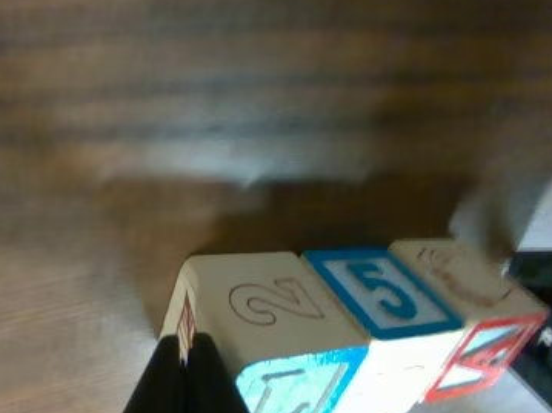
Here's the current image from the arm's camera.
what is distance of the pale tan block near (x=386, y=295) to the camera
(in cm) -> I'd say 11.8 cm.
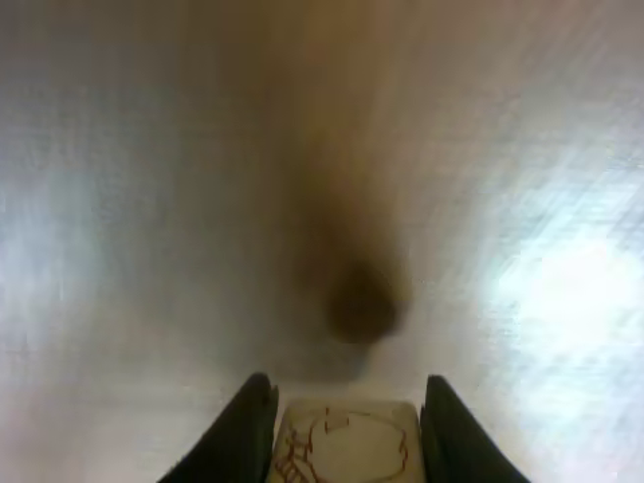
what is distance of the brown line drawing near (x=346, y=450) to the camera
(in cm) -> I'd say 8.4 cm.
